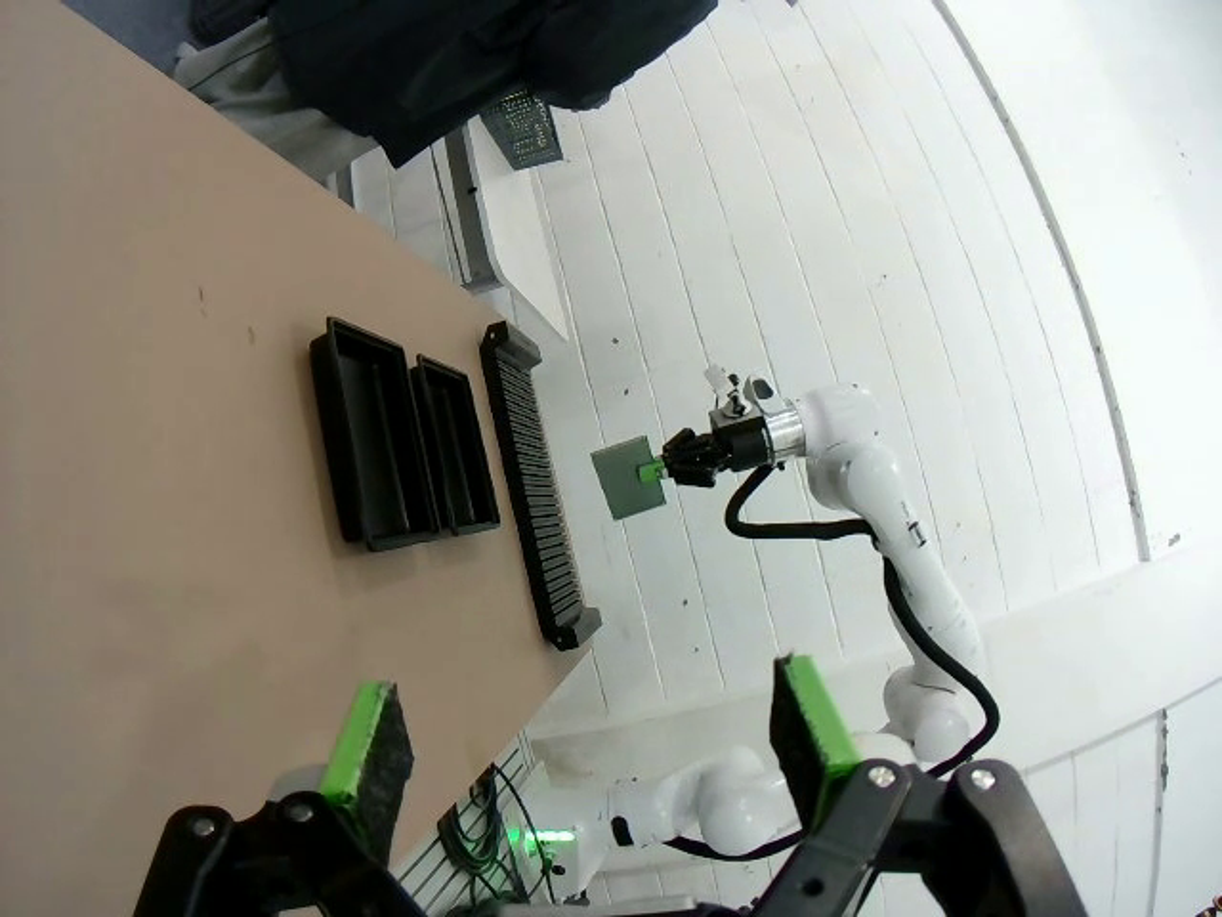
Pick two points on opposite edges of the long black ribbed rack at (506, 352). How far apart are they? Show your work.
Physical span ≈ 46.8 cm
Edges: (501, 324), (575, 646)
Apparent span = √((575 - 501)² + (646 - 324)²) = 330 px
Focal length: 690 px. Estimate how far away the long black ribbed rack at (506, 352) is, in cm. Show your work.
Depth = focal length × physical span / apparent span = 690 × 46.8 / 330 = 97.9 cm
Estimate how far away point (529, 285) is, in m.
1.43
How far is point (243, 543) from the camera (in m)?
0.39
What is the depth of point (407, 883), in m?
0.67
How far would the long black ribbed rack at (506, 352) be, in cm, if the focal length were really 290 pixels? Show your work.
Depth = focal length × physical span / apparent span = 290 × 46.8 / 330 = 41.1 cm
